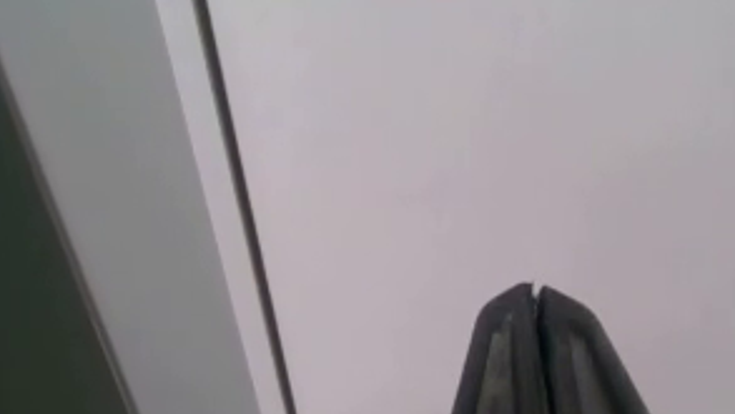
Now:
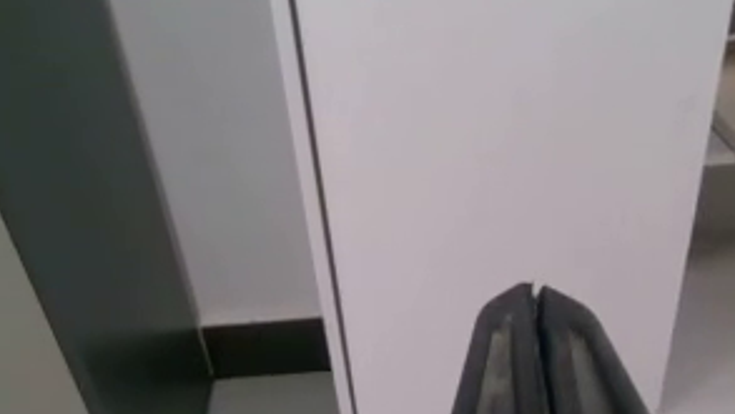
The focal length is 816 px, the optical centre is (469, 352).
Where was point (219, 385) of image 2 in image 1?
out of view
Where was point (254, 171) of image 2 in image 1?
[217, 302]
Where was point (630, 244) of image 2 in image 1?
out of view
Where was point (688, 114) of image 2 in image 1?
out of view
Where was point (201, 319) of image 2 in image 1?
out of view
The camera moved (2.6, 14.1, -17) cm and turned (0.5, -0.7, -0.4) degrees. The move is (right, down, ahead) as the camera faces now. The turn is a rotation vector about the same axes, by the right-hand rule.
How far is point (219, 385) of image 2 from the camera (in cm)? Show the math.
Same point in image 1: out of view, so can't triangulate
Estimated depth ≈ 92.3 cm
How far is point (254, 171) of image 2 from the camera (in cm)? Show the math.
Same point in image 1: (217, 302)
Lens distortion: small
Without the rotation = (217, 302) rotated by (-0.5, 0.7, 0.4) degrees = (228, 308)
Parallax in y = 308 - 171 = 137 px
Pixels from centre = 308 - 352 = -44 px
Depth = (focal length · move down - pixels from centre · move ahead) / parallax = (816 · 14.1 - (-44) · (-17)) / 137 = (11505.6 - 748) / 137 = 10757.6 / 137 = 78.5 cm
